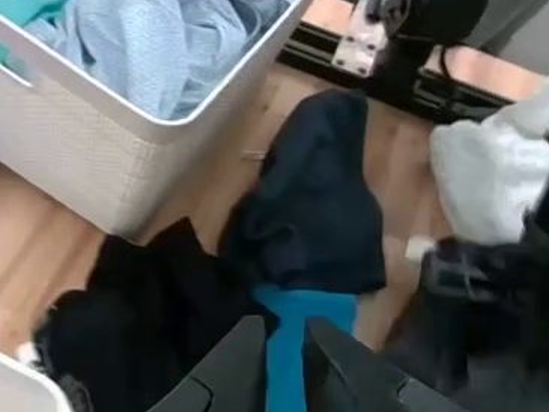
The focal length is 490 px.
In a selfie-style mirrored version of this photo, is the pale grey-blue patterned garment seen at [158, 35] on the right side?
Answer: yes
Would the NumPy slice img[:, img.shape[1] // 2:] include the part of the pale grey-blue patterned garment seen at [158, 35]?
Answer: no
